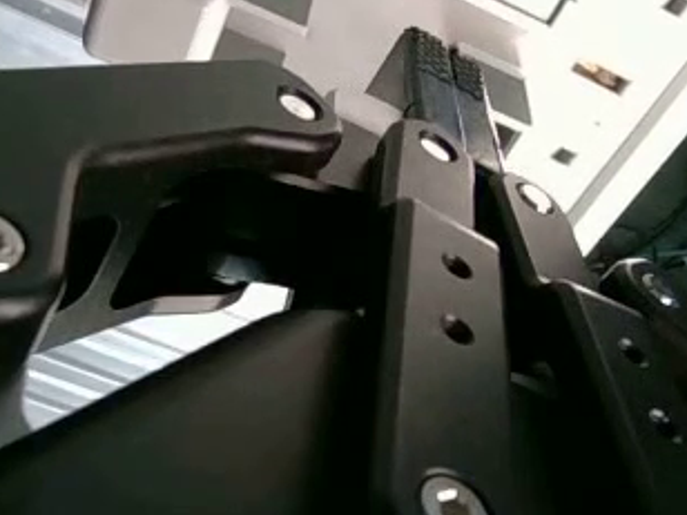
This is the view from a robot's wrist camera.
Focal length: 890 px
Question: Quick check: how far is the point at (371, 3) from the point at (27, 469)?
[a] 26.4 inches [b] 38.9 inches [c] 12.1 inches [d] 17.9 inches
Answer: c

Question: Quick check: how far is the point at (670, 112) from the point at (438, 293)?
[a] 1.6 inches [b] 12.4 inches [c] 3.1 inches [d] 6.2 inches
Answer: b

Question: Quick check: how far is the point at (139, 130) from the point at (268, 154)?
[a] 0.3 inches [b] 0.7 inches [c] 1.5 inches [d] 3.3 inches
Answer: b

